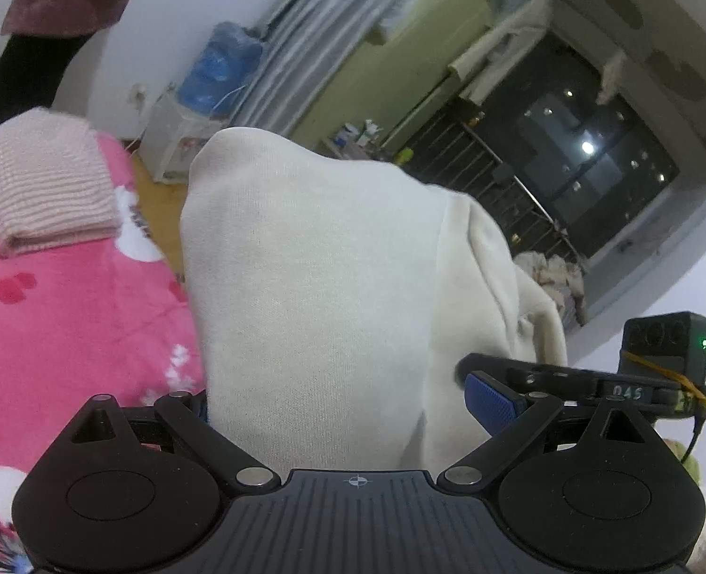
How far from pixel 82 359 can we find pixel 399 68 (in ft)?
5.879

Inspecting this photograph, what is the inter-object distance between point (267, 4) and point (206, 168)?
1483 millimetres

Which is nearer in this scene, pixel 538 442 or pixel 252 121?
pixel 538 442

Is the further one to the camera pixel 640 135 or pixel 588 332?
pixel 640 135

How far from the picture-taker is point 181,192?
1.429m

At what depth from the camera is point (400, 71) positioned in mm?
1583

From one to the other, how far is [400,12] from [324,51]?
473mm

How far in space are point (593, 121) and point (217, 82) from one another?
266.8 cm

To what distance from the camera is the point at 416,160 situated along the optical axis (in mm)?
2750

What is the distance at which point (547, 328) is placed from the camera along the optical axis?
16.0 cm

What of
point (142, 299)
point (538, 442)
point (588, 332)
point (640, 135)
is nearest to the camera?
point (538, 442)

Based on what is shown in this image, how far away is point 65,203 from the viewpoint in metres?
0.382

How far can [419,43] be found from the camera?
1423 millimetres

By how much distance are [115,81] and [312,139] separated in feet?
3.362

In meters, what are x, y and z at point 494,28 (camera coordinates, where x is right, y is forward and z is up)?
(0.785, 1.482, 1.456)

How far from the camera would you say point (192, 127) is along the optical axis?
1.233 meters

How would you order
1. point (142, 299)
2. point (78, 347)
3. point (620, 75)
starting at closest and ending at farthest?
point (78, 347)
point (142, 299)
point (620, 75)

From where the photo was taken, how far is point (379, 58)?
55.19 inches

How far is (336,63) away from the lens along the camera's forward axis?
1169 mm

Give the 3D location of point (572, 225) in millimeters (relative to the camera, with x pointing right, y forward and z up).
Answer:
(1758, 2416, 496)

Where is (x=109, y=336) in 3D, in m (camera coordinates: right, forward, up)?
(-0.325, 0.388, -0.065)

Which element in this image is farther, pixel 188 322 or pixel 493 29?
pixel 493 29

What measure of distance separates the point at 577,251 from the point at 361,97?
206.2 cm
